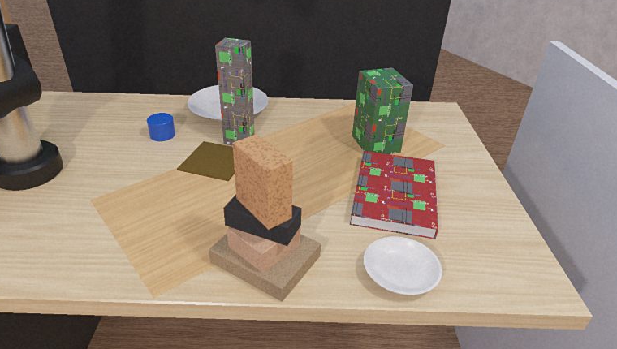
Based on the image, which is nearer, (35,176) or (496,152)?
(35,176)

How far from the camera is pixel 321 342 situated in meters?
1.321

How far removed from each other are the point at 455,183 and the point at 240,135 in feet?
1.217

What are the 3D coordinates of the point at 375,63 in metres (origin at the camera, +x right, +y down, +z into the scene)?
(0.175, -0.289, 1.139)

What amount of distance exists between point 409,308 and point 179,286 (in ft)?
0.897

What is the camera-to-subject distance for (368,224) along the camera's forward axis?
616 mm

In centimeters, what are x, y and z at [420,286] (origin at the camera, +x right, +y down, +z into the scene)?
(13.5, 13.5, 52.8)

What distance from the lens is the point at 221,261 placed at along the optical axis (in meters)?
0.536

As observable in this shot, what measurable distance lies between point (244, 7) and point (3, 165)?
64.3 cm

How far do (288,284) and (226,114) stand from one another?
1.167ft

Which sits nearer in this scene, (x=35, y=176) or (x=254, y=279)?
(x=254, y=279)

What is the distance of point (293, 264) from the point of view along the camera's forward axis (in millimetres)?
523

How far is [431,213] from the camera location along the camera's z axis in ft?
2.032

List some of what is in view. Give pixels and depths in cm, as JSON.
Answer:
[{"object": "bowl", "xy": [403, 265], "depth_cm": 55.7}, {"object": "box", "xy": [235, 88], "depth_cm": 71.5}, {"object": "cylinder", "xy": [161, 127], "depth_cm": 76.9}, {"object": "tile", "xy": [210, 161], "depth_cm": 73.2}]

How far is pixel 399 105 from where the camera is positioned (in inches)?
28.44

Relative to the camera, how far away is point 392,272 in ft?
1.796

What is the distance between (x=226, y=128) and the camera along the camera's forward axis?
764mm
